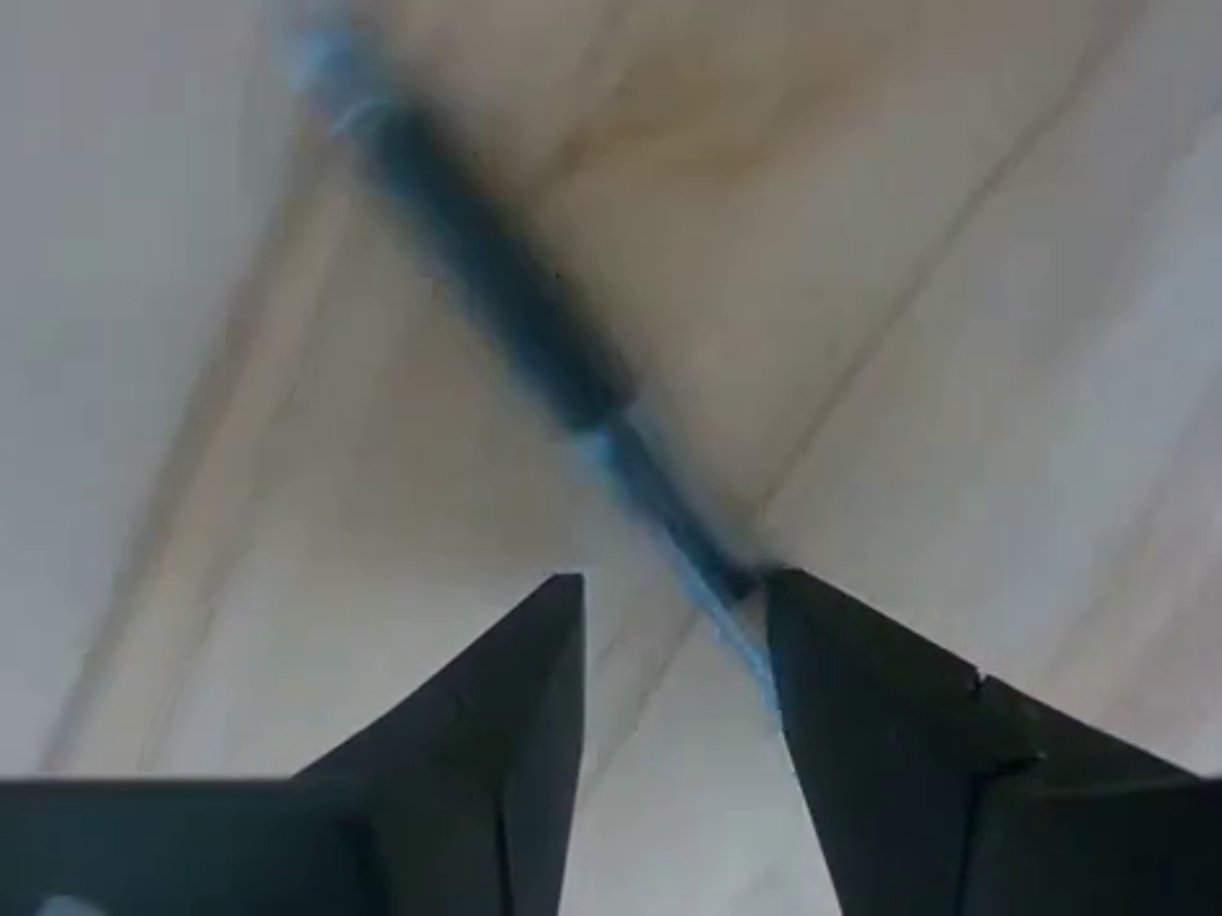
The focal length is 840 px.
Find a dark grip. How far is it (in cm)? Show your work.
Location: (520, 299)
Endpoints: (374, 119), (612, 416)
Apparent size = √((612 - 374)² + (416 - 119)²) = 381 px
True size ≈ 4.5 cm
Distance from the camera = focal length · true size / apparent size = 840 · 4.5 / 381 = 9.9 cm
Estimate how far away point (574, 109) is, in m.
0.10
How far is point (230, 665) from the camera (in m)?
0.11
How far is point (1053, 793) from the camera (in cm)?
5.2
